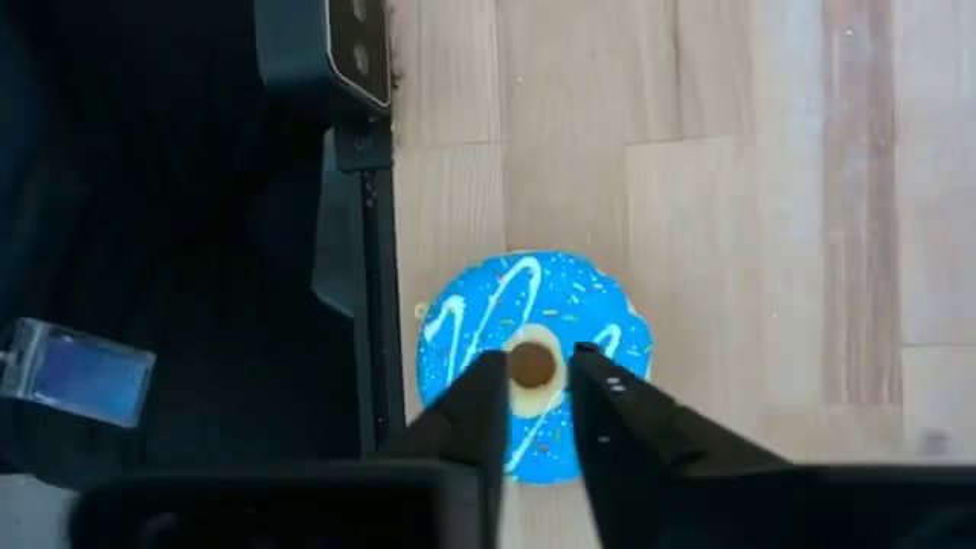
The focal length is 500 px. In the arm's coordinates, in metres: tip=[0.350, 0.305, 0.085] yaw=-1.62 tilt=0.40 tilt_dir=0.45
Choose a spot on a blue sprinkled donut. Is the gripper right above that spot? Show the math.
Blue sprinkled donut: pixel (532, 366)
Spot straight below the gripper: (556, 332)
Gap right in the picture ≈ -0.008 m
Gap up in the picture ≈ -0.012 m
Picture right, in the arm's axes = (cos(yaw), sin(yaw)) = (cos(-1.62), sin(-1.62)) = (-0.049, -0.999)
Picture up, in the arm's axes = (-sin(yaw), cos(yaw)) = (0.999, -0.049)
Move = gap right × picture right + gap up × picture up = -0.008 × (-0.049, -0.999) + (-0.012) × (0.999, -0.049) = (-0.012, 0.009) m
Target = tip + move = (0.350, 0.305) + (-0.012, 0.009) = (0.338, 0.314) m
Distance to move = √((-0.012)² + 0.009²) = 0.015 m
Lined up (within 0.02 m)? 0.015 < 0.02, so yes
